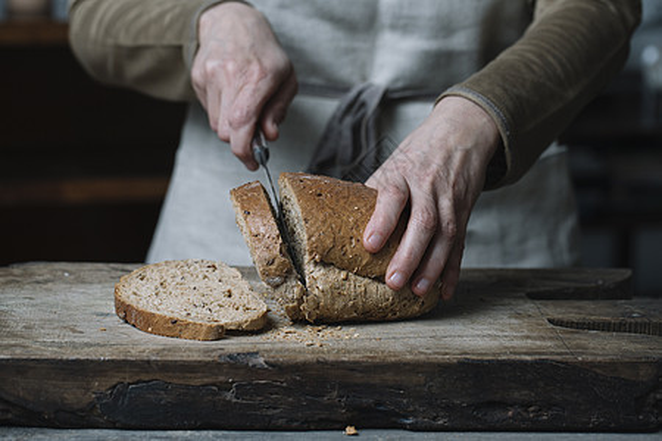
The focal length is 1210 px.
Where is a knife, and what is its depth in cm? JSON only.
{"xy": [281, 224], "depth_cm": 108.0}
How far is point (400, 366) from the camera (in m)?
0.936
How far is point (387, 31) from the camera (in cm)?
124.8
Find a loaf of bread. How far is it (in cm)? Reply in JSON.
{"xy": [324, 252], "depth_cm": 100.4}
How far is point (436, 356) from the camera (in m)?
0.942
